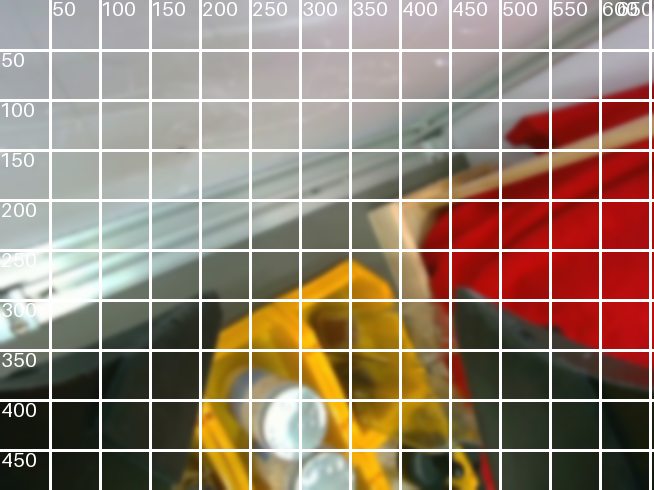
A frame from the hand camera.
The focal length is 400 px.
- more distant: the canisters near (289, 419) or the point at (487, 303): the canisters near (289, 419)
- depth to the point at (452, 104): 25.4 inches
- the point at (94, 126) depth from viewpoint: 9.4 inches
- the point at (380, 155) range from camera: 24.8 inches
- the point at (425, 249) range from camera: 22.5 inches
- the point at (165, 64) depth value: 8.2 inches
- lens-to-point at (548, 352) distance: 3.3 inches
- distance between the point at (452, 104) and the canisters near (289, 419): 21.4 inches
